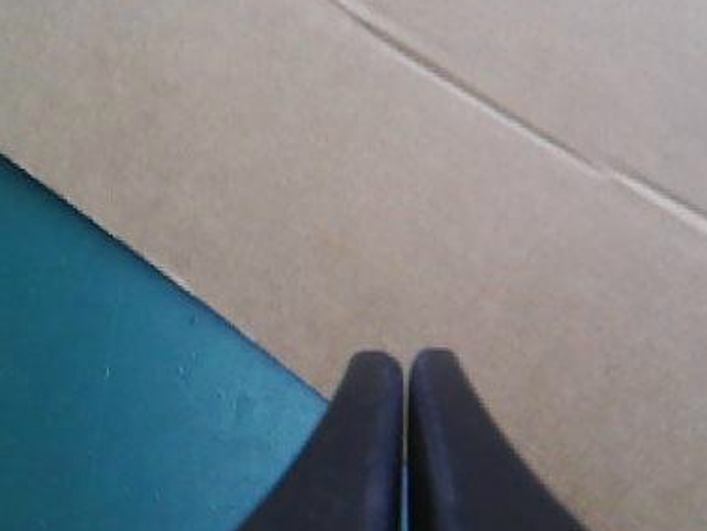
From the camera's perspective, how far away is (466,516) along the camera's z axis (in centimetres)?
8.2

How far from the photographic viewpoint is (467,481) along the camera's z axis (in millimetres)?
88

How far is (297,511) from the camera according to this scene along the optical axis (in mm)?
84

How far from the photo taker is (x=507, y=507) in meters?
0.084

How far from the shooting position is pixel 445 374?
0.369ft

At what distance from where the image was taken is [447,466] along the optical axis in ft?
0.299
